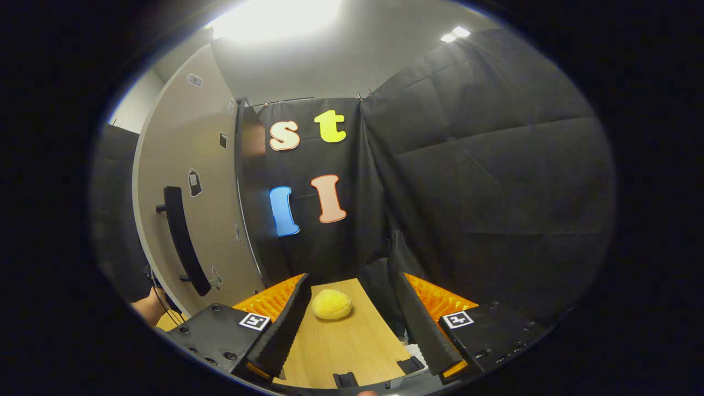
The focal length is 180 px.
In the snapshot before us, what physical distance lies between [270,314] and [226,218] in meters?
0.323

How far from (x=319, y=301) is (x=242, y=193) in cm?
49.2

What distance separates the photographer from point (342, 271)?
38.61 inches

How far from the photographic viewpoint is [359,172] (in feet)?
3.379

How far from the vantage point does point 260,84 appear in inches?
38.07

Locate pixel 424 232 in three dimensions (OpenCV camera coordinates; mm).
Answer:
(311, 153, 720)

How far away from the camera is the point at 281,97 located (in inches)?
39.29

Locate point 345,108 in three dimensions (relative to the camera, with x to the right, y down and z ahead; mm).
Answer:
(-55, -733, 1074)

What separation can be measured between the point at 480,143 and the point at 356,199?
73.7 cm

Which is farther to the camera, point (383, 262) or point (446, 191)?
point (383, 262)

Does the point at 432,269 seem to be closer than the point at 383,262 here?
Yes

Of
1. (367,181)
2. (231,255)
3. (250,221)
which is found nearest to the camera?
(231,255)

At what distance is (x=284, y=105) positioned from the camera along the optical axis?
97.3 centimetres

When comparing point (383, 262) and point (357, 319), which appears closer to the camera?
point (357, 319)

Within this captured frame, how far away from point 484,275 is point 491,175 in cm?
39.7

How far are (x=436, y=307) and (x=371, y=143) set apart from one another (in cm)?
102.4

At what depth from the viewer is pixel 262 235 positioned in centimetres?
48.6

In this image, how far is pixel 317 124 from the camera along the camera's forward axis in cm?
102.2

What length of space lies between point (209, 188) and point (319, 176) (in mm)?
760

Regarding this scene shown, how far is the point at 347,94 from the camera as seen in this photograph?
1129mm

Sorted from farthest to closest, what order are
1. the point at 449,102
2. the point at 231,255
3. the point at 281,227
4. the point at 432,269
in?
the point at 281,227, the point at 432,269, the point at 449,102, the point at 231,255

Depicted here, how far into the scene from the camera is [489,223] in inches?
17.74

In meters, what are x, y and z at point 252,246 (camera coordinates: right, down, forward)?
(-0.264, 0.131, 0.398)
